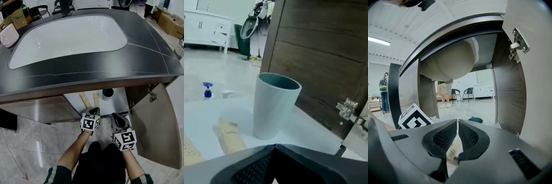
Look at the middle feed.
<question>the cup near (276,105), width
Answer in centimeters.</question>
<answer>6.6cm</answer>
<question>wondering how long the cup near (276,105) is
Answer in centimeters.</question>
<answer>13.5cm</answer>
<question>The cup near (276,105) is how far from the camera, in centimeters?</question>
<answer>18.2cm</answer>
